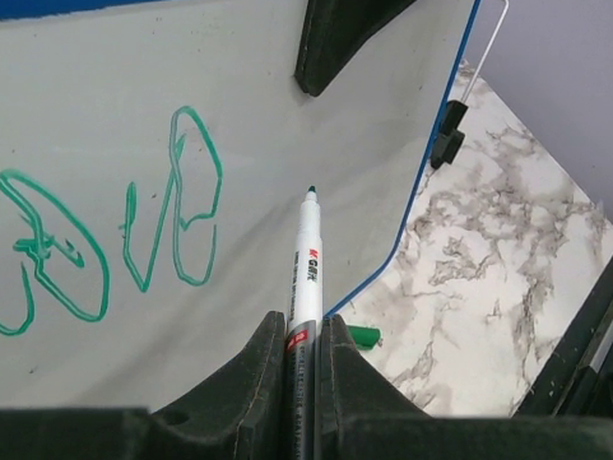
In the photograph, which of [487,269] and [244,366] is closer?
[244,366]

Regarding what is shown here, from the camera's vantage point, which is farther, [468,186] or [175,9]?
[468,186]

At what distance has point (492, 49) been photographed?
2.200ft

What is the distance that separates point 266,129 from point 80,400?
0.384 ft

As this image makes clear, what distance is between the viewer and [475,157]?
532 millimetres

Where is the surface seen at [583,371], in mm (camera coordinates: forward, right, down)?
(429, 250, 127)

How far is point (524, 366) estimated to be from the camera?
0.393m

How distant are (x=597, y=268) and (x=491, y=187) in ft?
0.502

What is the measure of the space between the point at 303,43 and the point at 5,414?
0.512 feet

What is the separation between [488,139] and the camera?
56.6cm

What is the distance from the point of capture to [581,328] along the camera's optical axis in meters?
0.464

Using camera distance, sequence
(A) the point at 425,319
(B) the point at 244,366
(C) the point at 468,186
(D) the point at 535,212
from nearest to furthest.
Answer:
(B) the point at 244,366, (A) the point at 425,319, (C) the point at 468,186, (D) the point at 535,212

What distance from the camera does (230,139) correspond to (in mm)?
168

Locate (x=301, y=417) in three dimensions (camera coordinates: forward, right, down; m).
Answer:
(0.106, -0.001, 0.041)

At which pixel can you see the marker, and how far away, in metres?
(303, 284), 0.149 metres

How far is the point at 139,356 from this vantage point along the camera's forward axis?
191 mm

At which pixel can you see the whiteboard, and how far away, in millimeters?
[108,106], 126 millimeters

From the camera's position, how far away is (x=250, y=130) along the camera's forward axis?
174 mm

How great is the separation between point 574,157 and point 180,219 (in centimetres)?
63.3
